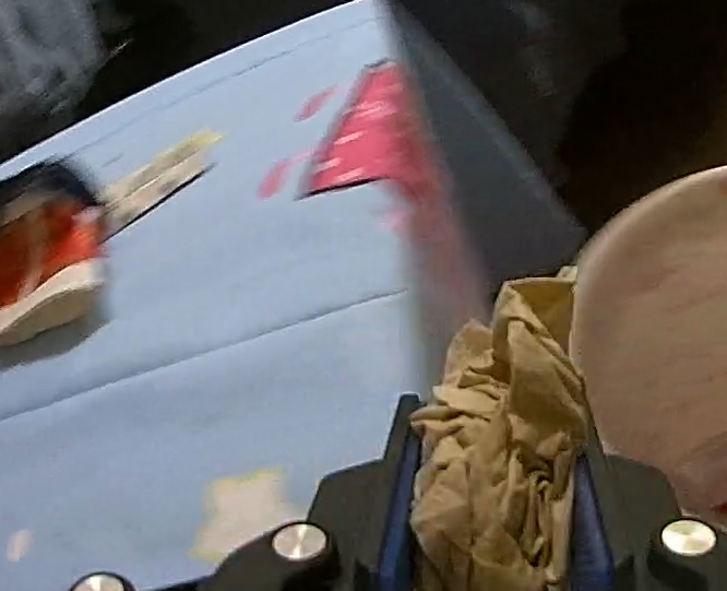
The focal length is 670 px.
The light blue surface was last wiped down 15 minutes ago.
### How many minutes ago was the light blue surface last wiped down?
The light blue surface was last wiped down 15 minutes ago.

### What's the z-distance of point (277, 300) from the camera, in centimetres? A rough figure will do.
26

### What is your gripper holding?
A crumpled tan cloth-like or paper-like wad

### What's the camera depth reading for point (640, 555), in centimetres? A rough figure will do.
7

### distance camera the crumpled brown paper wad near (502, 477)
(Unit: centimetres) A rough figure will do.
10

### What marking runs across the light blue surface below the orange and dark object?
A thin dark line

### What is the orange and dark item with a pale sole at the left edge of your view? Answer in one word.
Shoe

